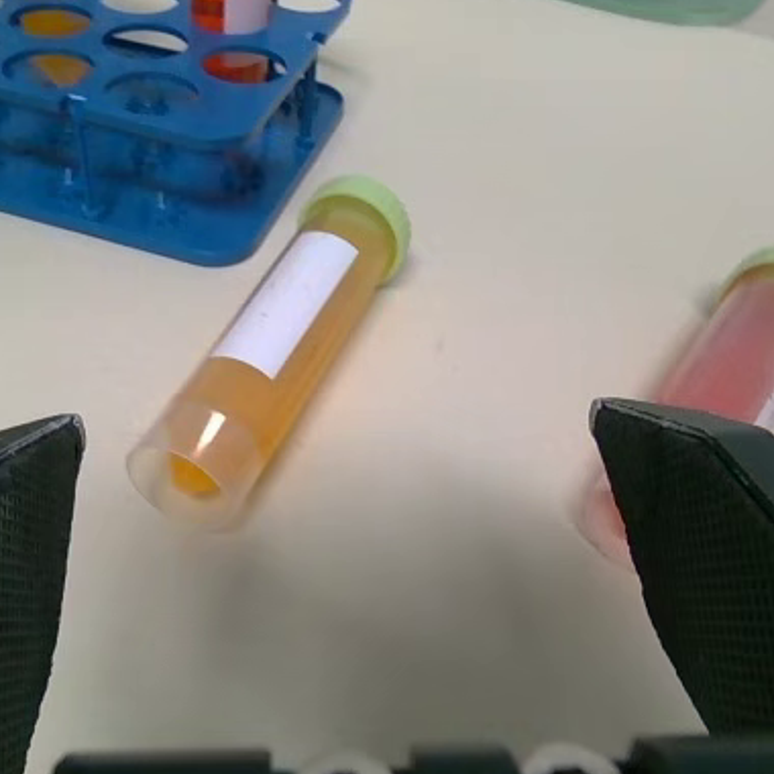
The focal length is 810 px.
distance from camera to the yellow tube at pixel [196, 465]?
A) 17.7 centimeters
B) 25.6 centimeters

A) 17.7 centimeters

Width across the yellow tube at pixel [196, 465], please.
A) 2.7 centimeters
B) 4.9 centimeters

A) 2.7 centimeters

